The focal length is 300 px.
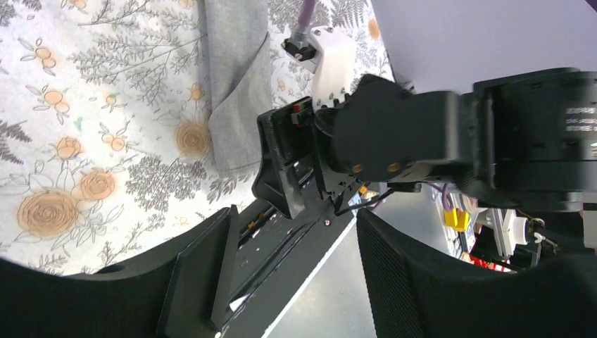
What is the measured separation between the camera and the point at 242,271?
0.384 m

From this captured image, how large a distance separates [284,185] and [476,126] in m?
0.154

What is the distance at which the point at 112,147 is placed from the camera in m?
0.287

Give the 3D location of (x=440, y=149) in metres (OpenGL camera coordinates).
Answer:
(0.067, 0.011, -0.144)

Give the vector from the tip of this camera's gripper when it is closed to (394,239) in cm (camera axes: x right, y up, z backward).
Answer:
(3.3, -0.3, 5.0)

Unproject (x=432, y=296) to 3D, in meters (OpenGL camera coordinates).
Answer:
(0.028, -0.026, -0.063)

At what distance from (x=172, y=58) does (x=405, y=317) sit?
0.341 metres

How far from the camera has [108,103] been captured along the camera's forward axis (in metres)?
0.284

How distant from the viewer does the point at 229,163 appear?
37.5cm

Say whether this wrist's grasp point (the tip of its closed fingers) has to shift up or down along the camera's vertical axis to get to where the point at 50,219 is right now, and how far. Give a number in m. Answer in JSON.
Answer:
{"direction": "down", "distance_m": 0.021}

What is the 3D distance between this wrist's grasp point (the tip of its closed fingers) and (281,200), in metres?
0.151

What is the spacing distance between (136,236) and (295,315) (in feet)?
0.842

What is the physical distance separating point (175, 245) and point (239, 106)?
0.316 meters

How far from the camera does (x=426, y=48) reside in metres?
0.678

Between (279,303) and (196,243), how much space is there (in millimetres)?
365

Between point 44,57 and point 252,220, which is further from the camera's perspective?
point 252,220

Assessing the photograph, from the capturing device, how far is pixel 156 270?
0.230 feet

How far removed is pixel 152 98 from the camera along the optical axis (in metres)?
0.313

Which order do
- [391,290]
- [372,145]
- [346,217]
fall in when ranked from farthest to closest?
[346,217]
[372,145]
[391,290]

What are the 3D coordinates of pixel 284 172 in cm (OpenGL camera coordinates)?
(-1.3, 0.0, -26.3)

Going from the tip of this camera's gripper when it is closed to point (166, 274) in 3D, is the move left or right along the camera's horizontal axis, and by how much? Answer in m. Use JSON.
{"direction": "left", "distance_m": 0.029}

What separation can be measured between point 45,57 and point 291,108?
0.697 ft

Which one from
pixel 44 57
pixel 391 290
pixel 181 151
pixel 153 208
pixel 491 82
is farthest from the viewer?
pixel 181 151

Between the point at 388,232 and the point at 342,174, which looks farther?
the point at 342,174

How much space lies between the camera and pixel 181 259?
0.081m

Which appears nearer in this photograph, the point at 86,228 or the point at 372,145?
the point at 372,145

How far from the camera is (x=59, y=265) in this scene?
0.256 metres
